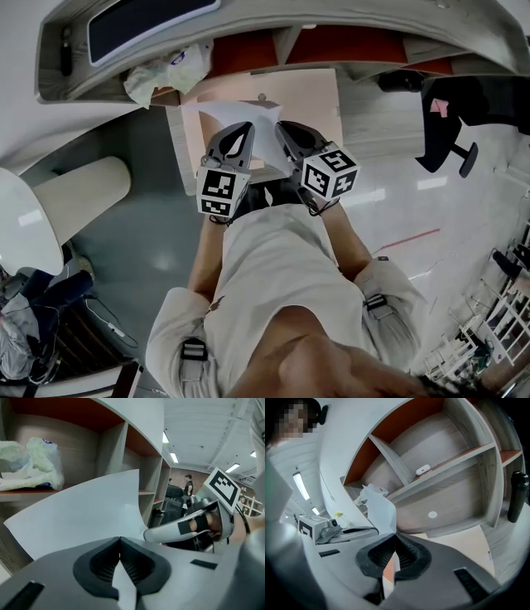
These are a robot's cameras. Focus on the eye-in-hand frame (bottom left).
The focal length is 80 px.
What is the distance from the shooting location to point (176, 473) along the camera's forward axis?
15.069 feet

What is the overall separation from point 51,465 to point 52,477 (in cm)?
2.3

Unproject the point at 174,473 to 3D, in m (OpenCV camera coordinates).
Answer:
(2.658, -1.875, 4.642)

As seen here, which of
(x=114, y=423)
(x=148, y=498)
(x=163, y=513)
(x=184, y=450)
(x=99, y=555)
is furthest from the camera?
(x=184, y=450)

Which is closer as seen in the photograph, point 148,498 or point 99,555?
point 99,555

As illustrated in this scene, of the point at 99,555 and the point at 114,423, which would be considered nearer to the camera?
the point at 99,555

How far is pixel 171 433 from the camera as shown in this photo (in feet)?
6.568

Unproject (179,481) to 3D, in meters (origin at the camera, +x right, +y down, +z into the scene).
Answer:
(2.868, -1.340, 4.551)

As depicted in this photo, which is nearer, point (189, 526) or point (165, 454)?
point (189, 526)

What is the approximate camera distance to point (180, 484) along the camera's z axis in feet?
14.892

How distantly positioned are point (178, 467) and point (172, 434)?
110.52 inches

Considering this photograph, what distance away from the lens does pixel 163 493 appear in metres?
0.676

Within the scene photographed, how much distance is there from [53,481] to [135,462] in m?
0.436

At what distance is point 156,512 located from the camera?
591 millimetres

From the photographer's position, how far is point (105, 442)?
0.208 metres

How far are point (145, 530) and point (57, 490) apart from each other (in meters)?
0.185

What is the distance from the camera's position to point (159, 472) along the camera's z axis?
16.96 inches

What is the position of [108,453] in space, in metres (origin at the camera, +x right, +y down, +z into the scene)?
(-0.070, -0.152, 0.208)

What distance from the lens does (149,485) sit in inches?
18.62

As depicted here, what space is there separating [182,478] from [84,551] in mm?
5566

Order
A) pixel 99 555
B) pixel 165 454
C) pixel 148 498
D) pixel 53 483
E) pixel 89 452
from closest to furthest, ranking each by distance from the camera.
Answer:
pixel 99 555
pixel 53 483
pixel 89 452
pixel 148 498
pixel 165 454

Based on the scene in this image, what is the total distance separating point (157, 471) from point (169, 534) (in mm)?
397

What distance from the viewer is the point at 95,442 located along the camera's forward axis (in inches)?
9.02
